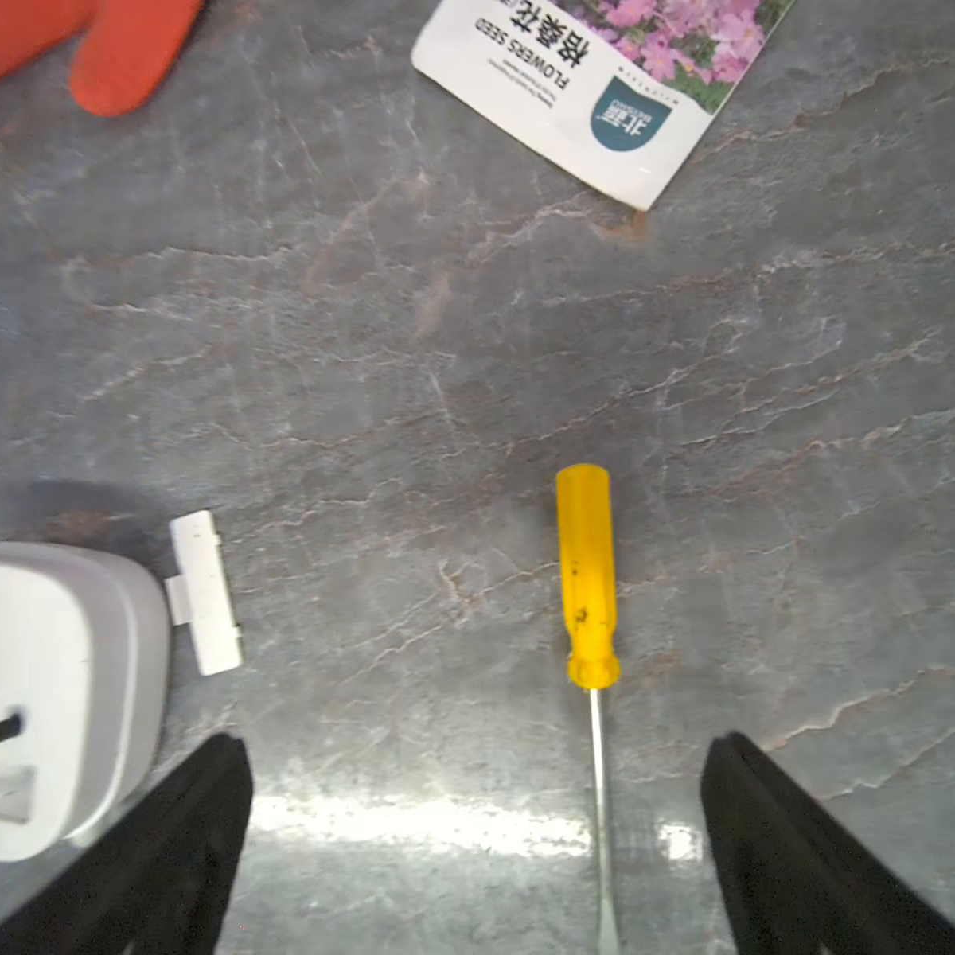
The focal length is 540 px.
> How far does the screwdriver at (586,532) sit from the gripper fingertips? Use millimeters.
93 millimeters
